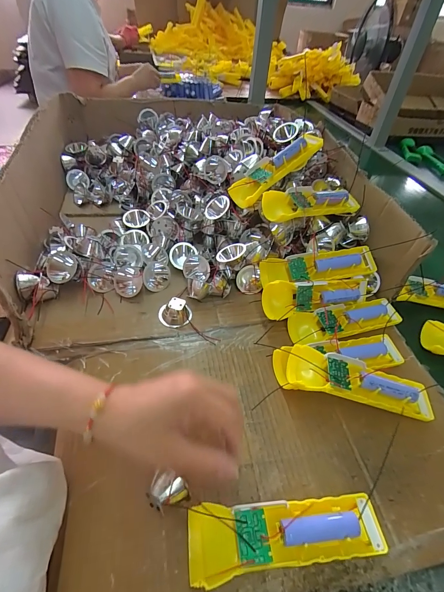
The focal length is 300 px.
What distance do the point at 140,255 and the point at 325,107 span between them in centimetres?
91.6

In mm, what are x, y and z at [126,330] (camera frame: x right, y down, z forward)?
(-122, 44, 382)

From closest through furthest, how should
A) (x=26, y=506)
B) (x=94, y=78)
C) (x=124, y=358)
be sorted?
(x=26, y=506)
(x=124, y=358)
(x=94, y=78)

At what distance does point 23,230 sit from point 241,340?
12.69 inches

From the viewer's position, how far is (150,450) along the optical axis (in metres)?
0.22

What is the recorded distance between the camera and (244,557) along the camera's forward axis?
0.23 meters

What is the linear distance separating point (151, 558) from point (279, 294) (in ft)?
0.97

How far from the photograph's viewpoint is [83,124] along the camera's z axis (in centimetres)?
59.9

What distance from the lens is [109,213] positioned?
0.55 meters

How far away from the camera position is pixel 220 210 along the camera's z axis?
0.45 meters

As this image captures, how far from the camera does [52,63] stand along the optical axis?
687 millimetres

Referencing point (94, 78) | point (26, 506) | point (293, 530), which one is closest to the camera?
point (26, 506)

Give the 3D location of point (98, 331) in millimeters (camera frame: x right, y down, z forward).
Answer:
(-156, 44, 376)

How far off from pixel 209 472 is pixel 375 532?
0.500 ft

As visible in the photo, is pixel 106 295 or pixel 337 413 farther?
pixel 106 295

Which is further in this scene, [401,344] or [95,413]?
[401,344]

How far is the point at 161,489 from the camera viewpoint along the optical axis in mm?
253

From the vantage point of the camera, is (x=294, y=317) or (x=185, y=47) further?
(x=185, y=47)

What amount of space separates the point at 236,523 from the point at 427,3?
100.7 centimetres

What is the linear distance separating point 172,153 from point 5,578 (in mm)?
567

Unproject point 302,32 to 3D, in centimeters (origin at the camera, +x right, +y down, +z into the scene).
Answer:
(42.6, -139.8, 158.3)

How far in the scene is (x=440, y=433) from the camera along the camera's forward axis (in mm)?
311

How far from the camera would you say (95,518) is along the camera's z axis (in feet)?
0.87
